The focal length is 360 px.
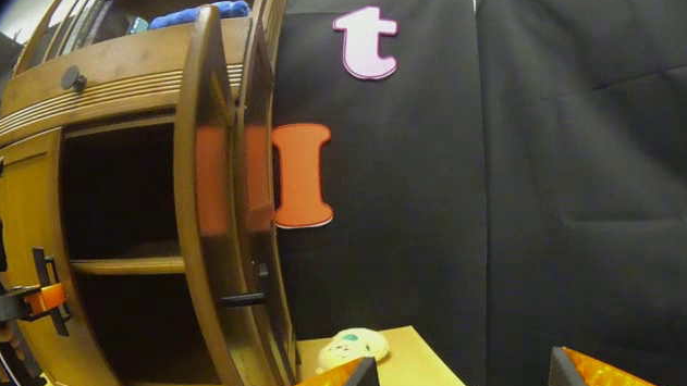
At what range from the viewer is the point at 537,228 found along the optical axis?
2.950 feet

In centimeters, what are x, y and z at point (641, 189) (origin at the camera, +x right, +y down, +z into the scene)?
(66.5, -1.8, 57.9)

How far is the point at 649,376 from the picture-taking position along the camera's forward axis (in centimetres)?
46.2

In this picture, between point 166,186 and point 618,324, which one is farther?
point 166,186

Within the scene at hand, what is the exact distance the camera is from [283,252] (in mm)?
978

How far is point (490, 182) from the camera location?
1.082m

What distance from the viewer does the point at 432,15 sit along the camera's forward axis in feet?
3.656

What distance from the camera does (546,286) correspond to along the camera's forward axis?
2.757 ft

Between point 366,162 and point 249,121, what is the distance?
55.1 cm

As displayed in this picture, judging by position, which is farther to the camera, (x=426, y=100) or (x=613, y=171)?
(x=426, y=100)

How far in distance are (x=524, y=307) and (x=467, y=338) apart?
24.7 centimetres

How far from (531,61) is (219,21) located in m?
1.094

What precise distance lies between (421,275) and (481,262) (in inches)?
8.46

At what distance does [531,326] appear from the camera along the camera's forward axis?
870mm

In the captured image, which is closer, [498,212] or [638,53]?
[638,53]

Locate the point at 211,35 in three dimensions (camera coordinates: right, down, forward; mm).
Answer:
(-93, -111, 193)

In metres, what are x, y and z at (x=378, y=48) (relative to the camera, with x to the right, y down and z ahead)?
(0.084, -0.541, 1.069)

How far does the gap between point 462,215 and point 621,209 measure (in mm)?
504

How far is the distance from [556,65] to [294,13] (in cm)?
86.8

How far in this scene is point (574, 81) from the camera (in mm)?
797

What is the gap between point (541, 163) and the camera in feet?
2.968
